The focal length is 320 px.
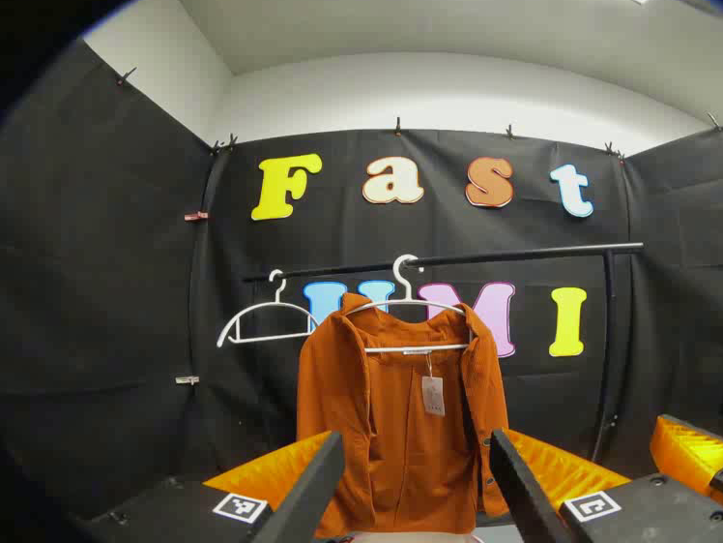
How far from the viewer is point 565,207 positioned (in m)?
1.011

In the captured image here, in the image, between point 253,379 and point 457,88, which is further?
point 457,88

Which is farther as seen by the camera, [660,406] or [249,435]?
[249,435]

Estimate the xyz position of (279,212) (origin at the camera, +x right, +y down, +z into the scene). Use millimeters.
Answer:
(-340, -274, 1220)

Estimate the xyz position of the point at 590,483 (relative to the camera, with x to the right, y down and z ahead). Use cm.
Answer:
(7.5, 8.4, 5.9)

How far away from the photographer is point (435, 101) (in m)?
1.303

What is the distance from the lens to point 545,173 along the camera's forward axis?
42.03 inches

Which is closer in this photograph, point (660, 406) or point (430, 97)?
point (660, 406)

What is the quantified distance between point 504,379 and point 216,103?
232.1 cm

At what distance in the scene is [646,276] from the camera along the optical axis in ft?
2.645

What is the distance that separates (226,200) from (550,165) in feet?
4.640

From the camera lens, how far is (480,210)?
1106 mm

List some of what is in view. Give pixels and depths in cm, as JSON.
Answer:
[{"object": "jacket", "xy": [402, 412], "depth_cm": 55.5}]

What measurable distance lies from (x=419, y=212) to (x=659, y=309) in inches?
41.12

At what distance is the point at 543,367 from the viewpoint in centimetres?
92.0

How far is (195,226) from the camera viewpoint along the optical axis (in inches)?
48.35

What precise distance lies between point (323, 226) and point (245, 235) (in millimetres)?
336

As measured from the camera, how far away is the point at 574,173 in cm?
102.2
